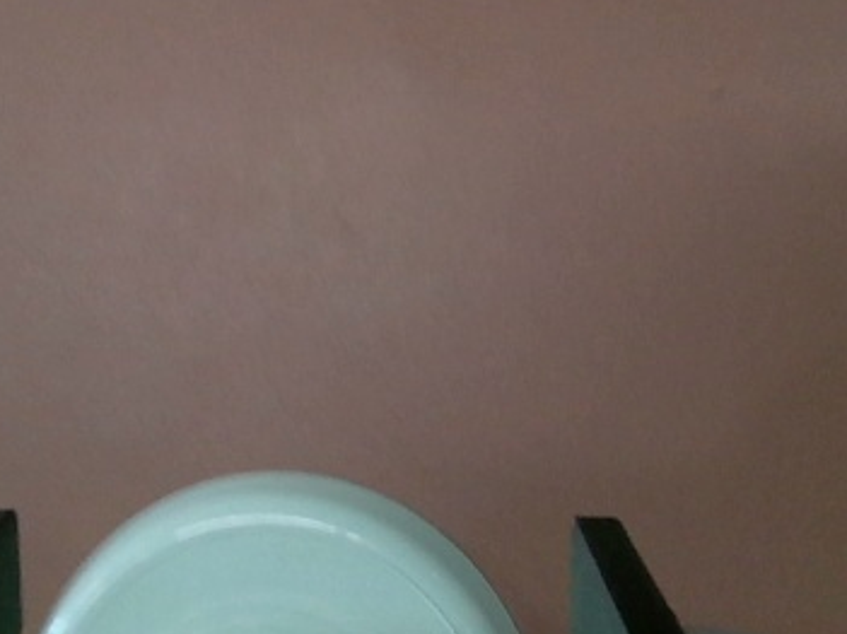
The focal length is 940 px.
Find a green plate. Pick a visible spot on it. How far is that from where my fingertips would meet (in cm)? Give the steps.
Where the fingertips would meet: at (296, 534), depth ~ 16.4 cm
Green plate: at (269, 611), depth ~ 28.9 cm
Ahead = object depth - fingertip depth = 28.9 - 16.4 = 12.5 cm
Right of the fingertips ~ -1.6 cm
Down from the fingertips ~ 7.1 cm
Distance = sqrt(ahead**2 + right**2 + down**2) = sqrt(12.5**2 + (-1.6)**2 + 7.1**2) = 14.5 cm
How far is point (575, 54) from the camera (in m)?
0.356
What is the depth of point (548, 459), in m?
0.321
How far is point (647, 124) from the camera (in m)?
0.346
